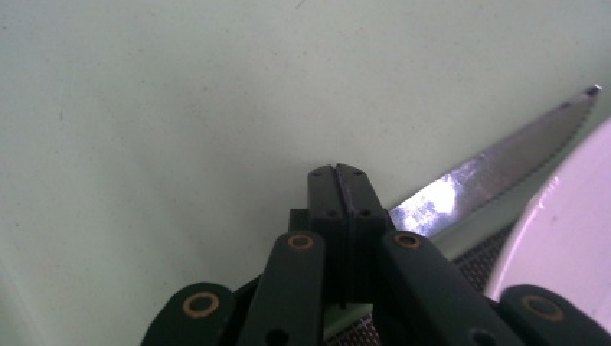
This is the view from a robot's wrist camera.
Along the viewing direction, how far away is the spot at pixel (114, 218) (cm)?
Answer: 12.2
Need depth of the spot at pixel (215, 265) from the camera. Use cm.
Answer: 11.6
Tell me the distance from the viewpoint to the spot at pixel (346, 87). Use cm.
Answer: 11.3
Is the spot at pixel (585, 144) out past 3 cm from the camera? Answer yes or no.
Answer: Yes.
